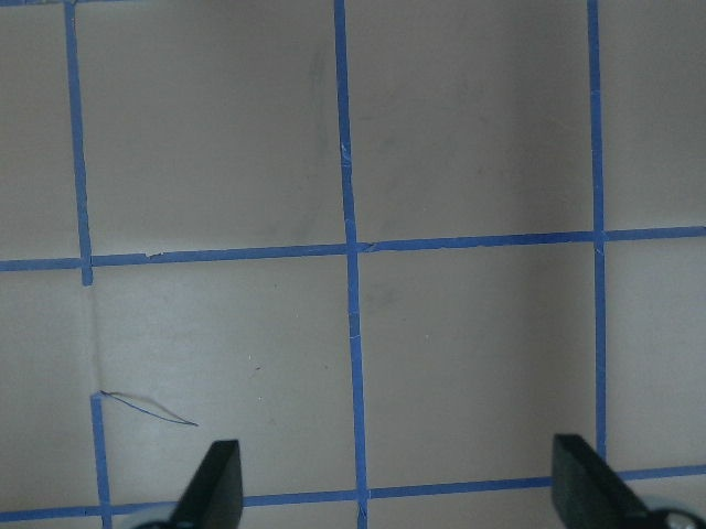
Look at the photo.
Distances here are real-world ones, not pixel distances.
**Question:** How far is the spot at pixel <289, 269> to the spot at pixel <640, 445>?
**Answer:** 15 inches.

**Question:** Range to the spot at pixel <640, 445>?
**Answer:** 20 inches.

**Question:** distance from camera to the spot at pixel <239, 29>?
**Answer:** 18 inches.

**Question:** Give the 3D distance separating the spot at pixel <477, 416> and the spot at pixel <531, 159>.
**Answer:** 10 inches.

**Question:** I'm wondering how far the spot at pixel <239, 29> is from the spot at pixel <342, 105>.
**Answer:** 5 inches.

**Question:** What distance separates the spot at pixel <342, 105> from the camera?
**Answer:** 19 inches.

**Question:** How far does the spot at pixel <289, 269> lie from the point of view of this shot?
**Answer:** 19 inches.

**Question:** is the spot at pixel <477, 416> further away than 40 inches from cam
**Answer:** No.

